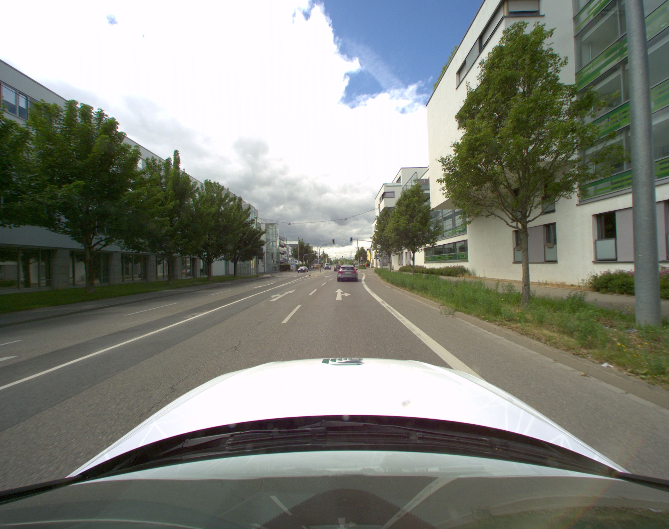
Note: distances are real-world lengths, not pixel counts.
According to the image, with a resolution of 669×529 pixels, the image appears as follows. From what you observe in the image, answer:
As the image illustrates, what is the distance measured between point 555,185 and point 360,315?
7533 millimetres

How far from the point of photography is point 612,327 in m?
5.20

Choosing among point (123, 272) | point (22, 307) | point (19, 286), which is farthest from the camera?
point (123, 272)

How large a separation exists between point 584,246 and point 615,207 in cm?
218

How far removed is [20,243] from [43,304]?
1059 cm

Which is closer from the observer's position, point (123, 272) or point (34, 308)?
point (34, 308)

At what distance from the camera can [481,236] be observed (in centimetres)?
2150

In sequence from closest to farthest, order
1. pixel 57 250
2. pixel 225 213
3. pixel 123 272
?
1. pixel 57 250
2. pixel 123 272
3. pixel 225 213

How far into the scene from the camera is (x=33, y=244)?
18136 mm

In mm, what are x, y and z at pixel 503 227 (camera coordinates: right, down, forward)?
(12225, -2602, 18671)

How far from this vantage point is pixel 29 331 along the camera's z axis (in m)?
7.22

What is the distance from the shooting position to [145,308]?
10.8m

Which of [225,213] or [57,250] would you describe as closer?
[57,250]

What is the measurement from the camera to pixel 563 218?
13649 mm

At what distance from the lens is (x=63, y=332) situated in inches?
265

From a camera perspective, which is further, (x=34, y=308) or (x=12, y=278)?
(x=12, y=278)

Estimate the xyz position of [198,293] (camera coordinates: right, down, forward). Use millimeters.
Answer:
(-9621, 2054, 17096)

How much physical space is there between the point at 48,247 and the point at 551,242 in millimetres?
35119

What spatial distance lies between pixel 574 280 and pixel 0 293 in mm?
34563

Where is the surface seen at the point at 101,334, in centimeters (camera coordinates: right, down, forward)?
(-591, 175, 623)

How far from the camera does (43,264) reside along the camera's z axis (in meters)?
20.0

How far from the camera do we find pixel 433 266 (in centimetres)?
3266

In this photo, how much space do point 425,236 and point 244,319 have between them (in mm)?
15527
